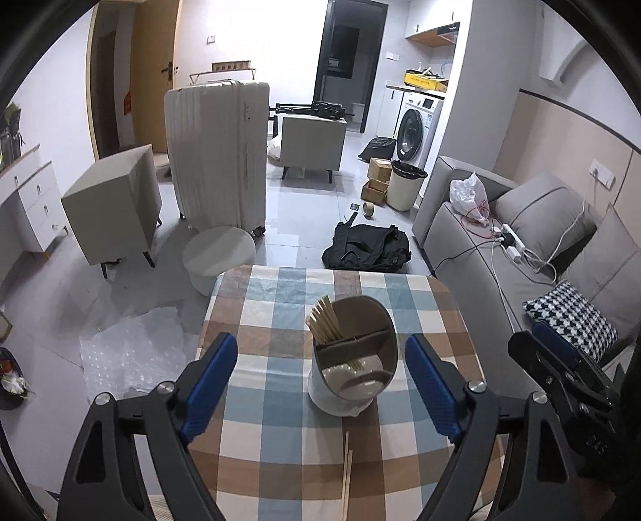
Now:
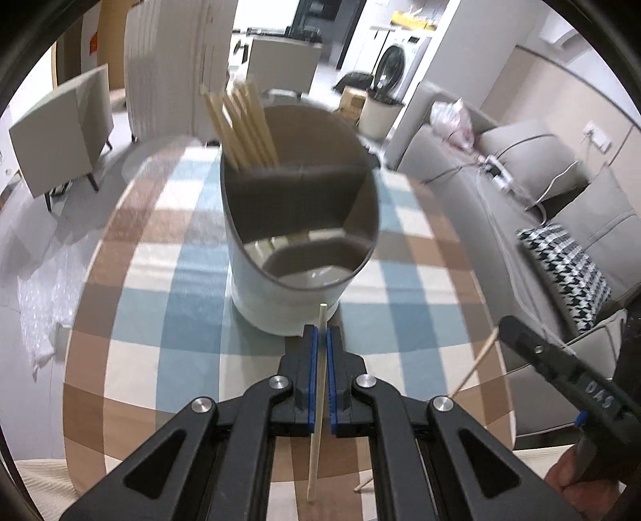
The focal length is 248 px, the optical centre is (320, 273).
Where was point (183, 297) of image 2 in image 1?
[274, 393]
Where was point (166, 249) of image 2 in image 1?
[256, 359]
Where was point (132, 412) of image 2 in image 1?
[242, 463]
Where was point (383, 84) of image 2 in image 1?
[405, 151]
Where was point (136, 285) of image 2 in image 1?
[239, 384]
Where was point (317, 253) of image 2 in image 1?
[364, 376]
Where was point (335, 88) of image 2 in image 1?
[361, 156]
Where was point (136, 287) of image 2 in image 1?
[239, 386]
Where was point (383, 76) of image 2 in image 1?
[405, 143]
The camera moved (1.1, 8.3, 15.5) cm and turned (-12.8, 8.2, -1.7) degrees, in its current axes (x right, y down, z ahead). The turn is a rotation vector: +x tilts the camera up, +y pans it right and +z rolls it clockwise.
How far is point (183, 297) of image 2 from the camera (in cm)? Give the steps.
Match in image 1: (274, 393)
Lens distortion: too large to triangulate
Depth by eye ≈ 23.0 cm
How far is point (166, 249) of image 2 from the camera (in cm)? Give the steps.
Match in image 1: (256, 359)
Lens distortion: too large to triangulate
Depth by eye ≈ 25.2 cm
